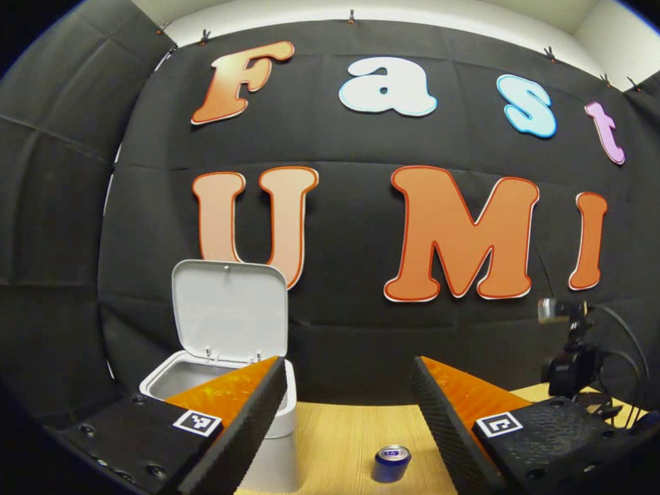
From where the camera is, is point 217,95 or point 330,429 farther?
point 217,95

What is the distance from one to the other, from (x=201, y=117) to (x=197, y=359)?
76.2cm

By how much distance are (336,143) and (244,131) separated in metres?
0.269

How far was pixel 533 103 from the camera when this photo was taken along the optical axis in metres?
0.519

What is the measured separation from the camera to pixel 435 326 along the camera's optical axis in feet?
1.934

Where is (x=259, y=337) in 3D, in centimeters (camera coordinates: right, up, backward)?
(-13.9, -19.8, -47.9)

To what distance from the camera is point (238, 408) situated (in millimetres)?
85

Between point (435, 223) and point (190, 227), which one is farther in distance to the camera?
point (190, 227)

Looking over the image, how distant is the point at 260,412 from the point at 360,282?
0.514 meters

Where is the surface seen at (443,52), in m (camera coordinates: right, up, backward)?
(0.342, 0.694, -0.563)

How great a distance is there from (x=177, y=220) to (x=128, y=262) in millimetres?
216

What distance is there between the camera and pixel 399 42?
0.589 meters

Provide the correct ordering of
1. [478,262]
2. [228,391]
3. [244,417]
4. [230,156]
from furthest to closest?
[230,156]
[478,262]
[228,391]
[244,417]

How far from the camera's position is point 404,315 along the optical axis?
23.42 inches

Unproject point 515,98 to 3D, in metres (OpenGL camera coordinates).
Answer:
(0.542, 0.502, -0.529)

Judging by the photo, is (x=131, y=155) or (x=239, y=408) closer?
(x=239, y=408)

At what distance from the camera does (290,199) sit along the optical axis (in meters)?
0.601

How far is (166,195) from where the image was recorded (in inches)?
26.21

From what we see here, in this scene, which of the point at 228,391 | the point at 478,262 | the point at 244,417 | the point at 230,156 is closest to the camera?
the point at 244,417

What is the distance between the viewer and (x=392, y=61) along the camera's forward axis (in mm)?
586

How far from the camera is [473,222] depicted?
0.554 meters

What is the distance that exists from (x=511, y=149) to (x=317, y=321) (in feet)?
2.347

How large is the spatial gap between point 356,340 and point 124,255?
70.9 cm
